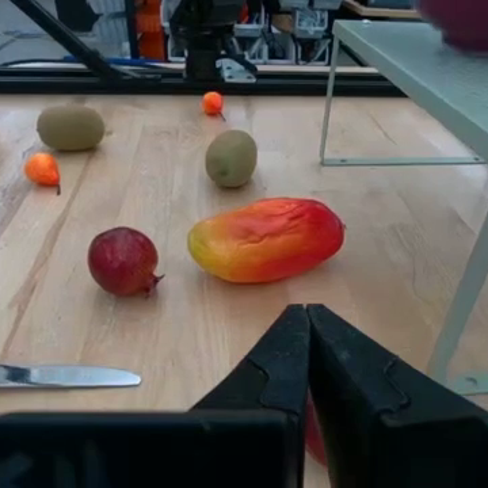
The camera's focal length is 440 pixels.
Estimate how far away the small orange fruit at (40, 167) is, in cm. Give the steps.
Physical size ≈ 3.4 cm
Opposite edges: (27, 161), (59, 176)
Size in pixels = √((59 − 27)² + (176 − 161)²) = 35 px
Depth = focal length × physical size ÷ size in pixels = 440 × 3.4 ÷ 35 = 42.7 cm
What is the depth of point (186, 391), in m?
0.263
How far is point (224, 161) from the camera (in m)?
0.439
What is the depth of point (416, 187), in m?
0.481
